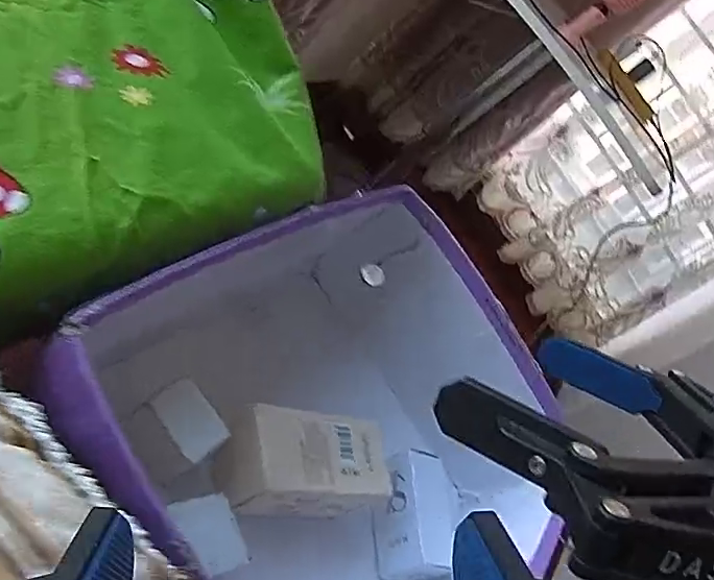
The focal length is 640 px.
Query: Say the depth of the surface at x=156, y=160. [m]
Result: 0.304 m
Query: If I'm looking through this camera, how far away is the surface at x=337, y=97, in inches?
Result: 71.2 in
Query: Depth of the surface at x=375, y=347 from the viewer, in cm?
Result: 50.9 cm
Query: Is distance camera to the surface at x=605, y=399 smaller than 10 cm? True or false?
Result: false
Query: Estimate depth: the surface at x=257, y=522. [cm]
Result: 35.8 cm
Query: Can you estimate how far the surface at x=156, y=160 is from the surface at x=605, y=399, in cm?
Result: 23.7 cm
